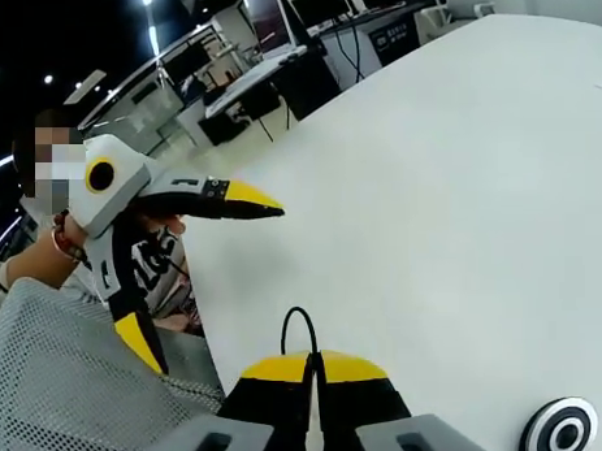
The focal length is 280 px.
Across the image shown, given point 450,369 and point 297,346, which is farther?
point 297,346

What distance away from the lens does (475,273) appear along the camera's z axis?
6.04 inches

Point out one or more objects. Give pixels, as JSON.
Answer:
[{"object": "metal wheel", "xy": [563, 433]}]

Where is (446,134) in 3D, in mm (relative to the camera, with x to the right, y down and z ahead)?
(162, -101, 264)

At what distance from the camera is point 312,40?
59.5 centimetres

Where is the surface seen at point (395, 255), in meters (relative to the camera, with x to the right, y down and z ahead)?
(0.072, 0.023, 0.199)

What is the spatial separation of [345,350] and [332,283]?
0.191 feet

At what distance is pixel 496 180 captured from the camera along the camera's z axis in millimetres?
191

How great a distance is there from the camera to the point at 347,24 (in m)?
1.78

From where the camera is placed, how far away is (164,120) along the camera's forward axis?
185.39 inches

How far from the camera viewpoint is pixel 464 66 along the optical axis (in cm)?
36.4

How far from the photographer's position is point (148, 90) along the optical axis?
14.843 ft

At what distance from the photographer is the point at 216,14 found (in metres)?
3.96

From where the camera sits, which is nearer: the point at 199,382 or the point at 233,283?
the point at 199,382

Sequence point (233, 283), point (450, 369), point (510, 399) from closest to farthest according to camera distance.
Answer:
point (510, 399), point (450, 369), point (233, 283)

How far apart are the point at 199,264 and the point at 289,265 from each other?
0.14 metres

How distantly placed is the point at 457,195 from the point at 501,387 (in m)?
0.16

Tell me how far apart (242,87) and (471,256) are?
55.2 cm
